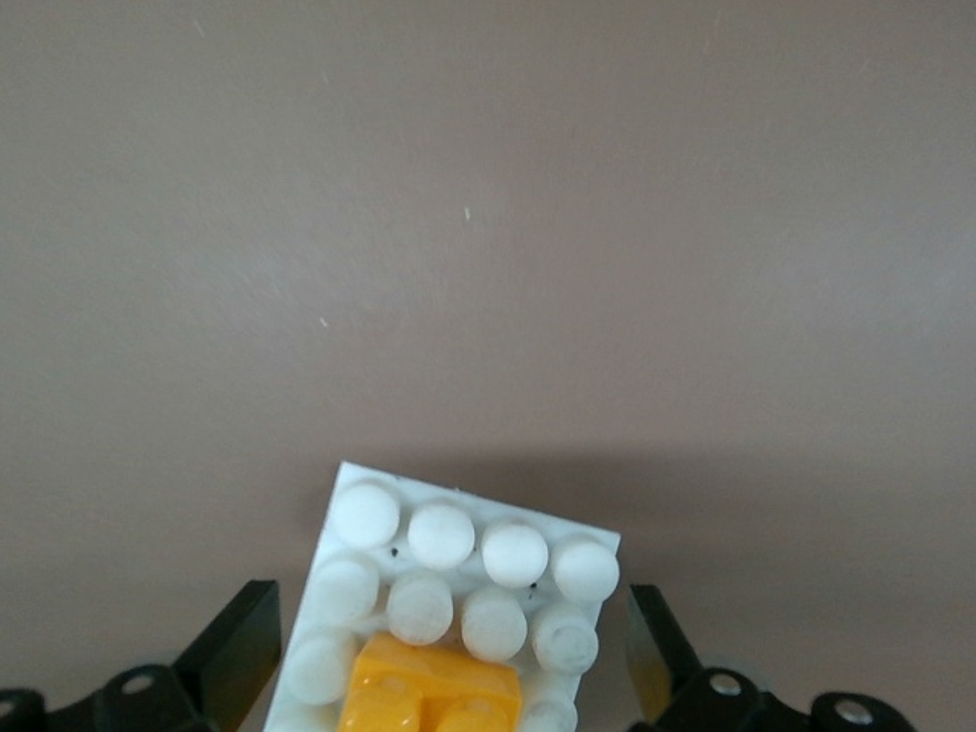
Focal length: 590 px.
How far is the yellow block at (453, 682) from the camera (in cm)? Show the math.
Actual span ≈ 6.5 cm
Opposite edges: (349, 682), (517, 682)
Span in pixels = 517 − 349 = 168 px
Depth = focal length × actual span / span in pixels = 590 × 6.5 / 168 = 22.8 cm
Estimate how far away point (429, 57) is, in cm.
25.8
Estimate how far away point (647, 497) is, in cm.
27.4
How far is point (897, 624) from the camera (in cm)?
29.1
